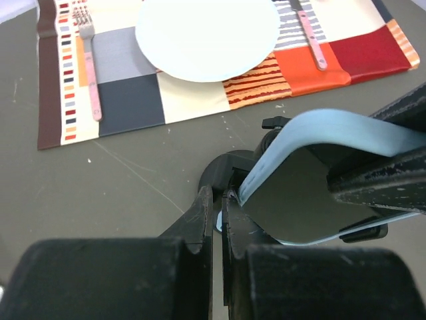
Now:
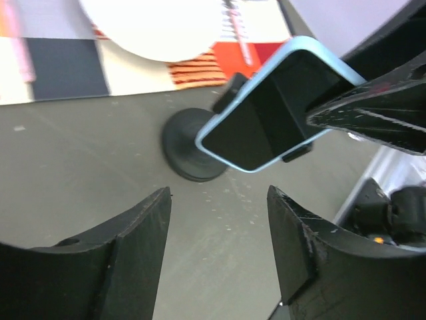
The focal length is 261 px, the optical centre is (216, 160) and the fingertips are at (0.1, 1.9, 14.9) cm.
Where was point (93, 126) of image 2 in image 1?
[148, 154]
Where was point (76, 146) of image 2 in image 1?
[132, 174]
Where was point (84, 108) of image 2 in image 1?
[141, 138]
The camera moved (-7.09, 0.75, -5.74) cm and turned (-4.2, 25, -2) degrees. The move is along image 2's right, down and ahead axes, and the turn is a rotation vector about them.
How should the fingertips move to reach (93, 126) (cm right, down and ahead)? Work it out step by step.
In image 1: (148, 154)
Lens distortion: small
With the camera's turn undone = (148, 154) rotated by (4.2, -25, 2) degrees = (0, 125)
Shift in x = 0 - 93 = -93 px
Pixels from centre = 0 - 216 = -216 px
Depth = (focal length * move right - pixels from centre * move ahead) / shift = (261 * (-7.09) - (-216) * (-5.74)) / (-93) = (-1850.49 - 1239.84) / (-93) = -3090.33 / (-93) = 33.2 cm
Right of the camera ≈ -15.8 cm
Down from the camera ≈ -4.4 cm
Offset = (right, down, depth) - fingertips = (-15.8, -4.4, 33.2) - (0.1, 1.9, 14.9) = (-15.9, -6.3, 18.3) cm
Between the fingers? no
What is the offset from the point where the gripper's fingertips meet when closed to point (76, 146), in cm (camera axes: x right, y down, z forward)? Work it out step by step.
In image 1: (132, 174)
Lens distortion: small
With the camera's turn undone = (132, 174) rotated by (4.2, -25, 2) degrees = (-26, 150)
Shift in x = -26 - 76 = -102 px
Pixels from centre = -26 - 216 = -242 px
Depth = (focal length * move right - pixels from centre * move ahead) / shift = (261 * (-7.09) - (-242) * (-5.74)) / (-102) = (-1850.49 - 1389.08) / (-102) = -3239.57 / (-102) = 31.8 cm
Right of the camera = (x - centre x) * depth / focal length = (76 - 216) * 31.8 / 261 = -17.1 cm
Down from the camera = (y - centre y) * depth / focal length = (146 - 160) * 31.8 / 261 = -1.7 cm
Offset = (right, down, depth) - fingertips = (-17.1, -1.7, 31.8) - (0.1, 1.9, 14.9) = (-17.2, -3.6, 16.9) cm
Between the fingers? no
